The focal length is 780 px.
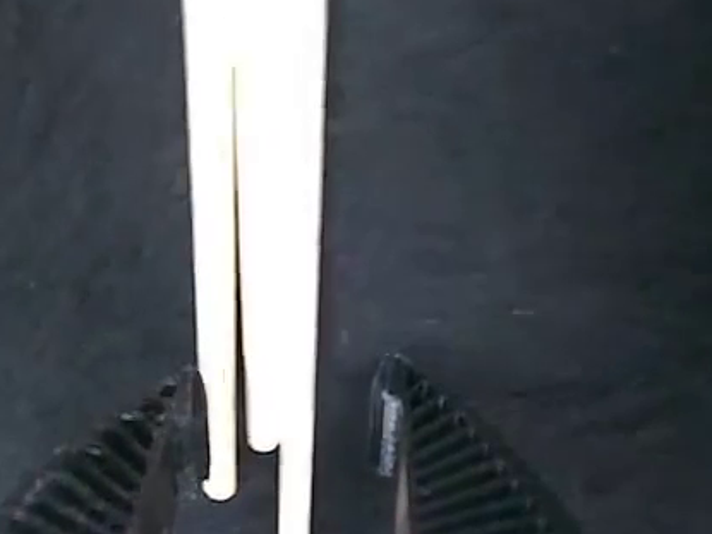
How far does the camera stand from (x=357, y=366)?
5.30 inches

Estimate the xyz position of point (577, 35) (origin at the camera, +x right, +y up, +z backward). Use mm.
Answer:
(30, 32, -112)

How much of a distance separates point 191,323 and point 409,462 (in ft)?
0.139

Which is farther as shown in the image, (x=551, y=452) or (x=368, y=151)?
(x=551, y=452)

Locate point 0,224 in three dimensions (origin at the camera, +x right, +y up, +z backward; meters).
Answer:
(-0.055, 0.007, -0.116)

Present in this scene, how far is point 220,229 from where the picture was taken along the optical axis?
0.117 metres

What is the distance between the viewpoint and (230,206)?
0.115 metres

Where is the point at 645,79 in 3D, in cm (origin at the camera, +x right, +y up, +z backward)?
(4.0, 2.6, -11.5)

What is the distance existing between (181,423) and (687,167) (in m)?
0.084

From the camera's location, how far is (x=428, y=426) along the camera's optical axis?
115 mm

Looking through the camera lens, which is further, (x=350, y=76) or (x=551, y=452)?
(x=551, y=452)

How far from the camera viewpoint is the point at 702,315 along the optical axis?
0.440 feet

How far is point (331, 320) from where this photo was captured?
0.130m

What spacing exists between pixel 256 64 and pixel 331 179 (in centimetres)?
2.2

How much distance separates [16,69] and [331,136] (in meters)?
0.046

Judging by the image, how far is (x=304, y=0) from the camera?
10.2 cm

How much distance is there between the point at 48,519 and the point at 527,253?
80 mm

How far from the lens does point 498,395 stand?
14.0 centimetres

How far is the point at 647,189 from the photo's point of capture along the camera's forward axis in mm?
123
